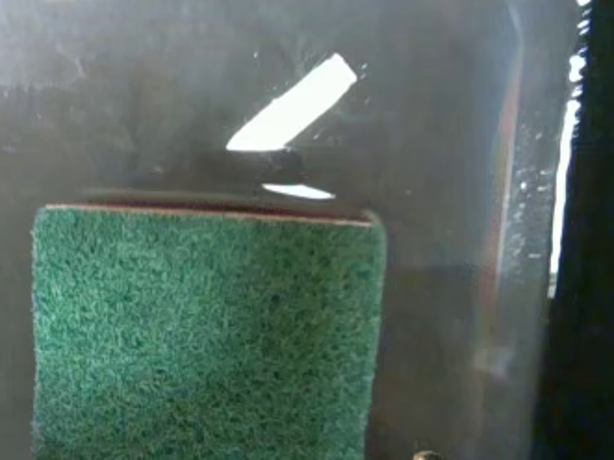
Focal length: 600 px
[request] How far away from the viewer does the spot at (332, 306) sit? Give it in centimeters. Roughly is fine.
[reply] About 9 cm
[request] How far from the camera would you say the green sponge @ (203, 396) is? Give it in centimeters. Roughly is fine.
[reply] About 9 cm
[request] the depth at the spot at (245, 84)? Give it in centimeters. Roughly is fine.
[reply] About 12 cm
